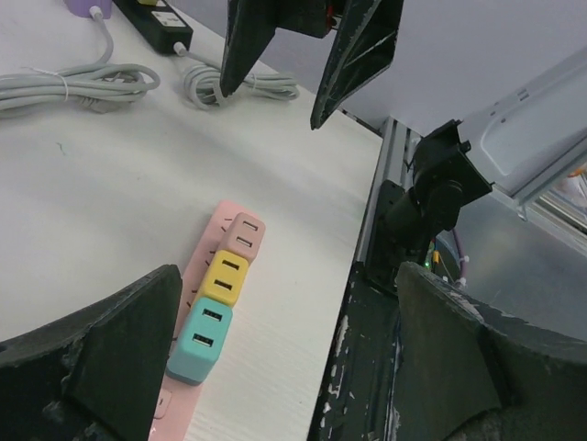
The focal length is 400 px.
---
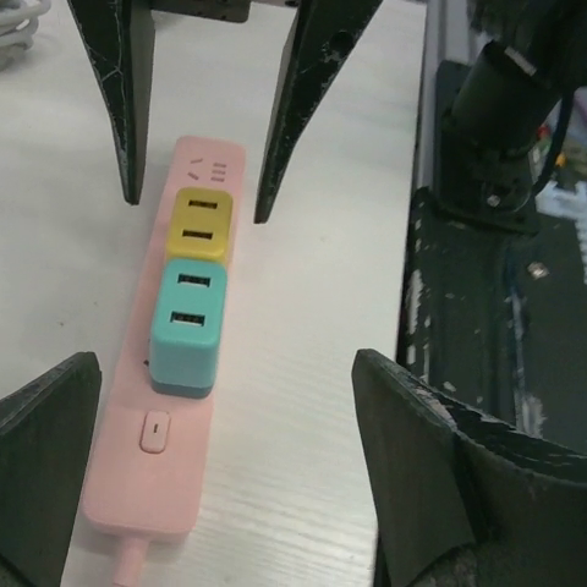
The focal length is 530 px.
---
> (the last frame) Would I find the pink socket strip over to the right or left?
left
